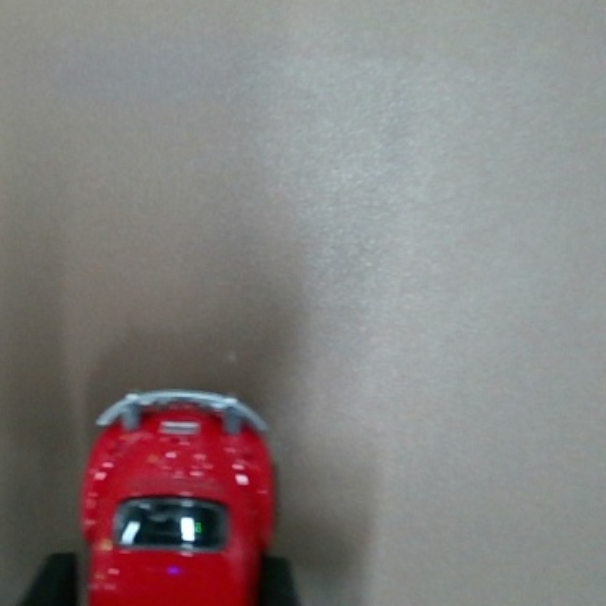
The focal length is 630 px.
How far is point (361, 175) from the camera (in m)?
0.148
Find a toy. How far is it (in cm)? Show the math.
Pixel: (177, 503)
Endpoints: (89, 572), (259, 570)
Apparent span = √((259 - 89)² + (572 - 570)²) = 170 px
Real span ≈ 3.6 cm
Depth = focal length × real span / apparent span = 630 × 3.6 / 170 = 13.3 cm
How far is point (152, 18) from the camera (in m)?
0.144
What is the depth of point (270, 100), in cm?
14.6
